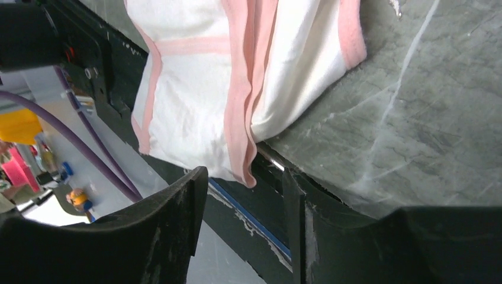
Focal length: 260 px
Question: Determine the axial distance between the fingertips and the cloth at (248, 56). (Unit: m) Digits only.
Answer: 0.027

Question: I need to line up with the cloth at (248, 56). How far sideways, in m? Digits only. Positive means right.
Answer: 0.002

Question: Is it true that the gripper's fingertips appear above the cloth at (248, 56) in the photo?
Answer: no

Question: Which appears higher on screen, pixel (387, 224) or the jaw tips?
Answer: the jaw tips

